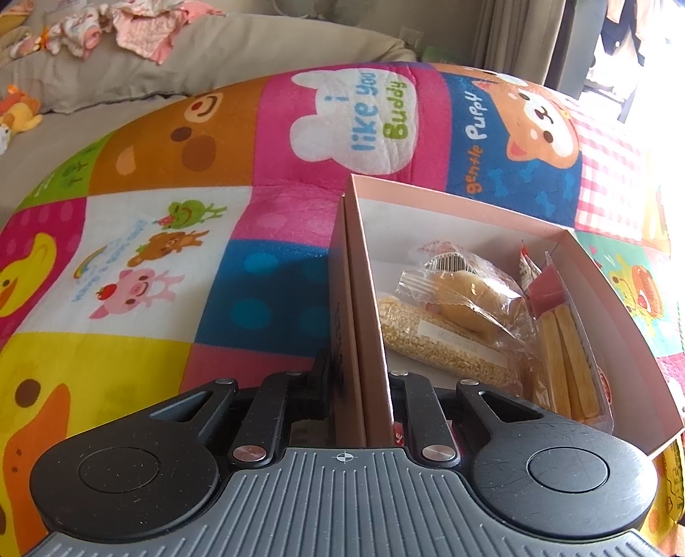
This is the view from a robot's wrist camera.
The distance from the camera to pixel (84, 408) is 116 millimetres.
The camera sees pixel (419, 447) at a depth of 62 millimetres.
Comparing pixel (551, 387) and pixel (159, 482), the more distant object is pixel (551, 387).
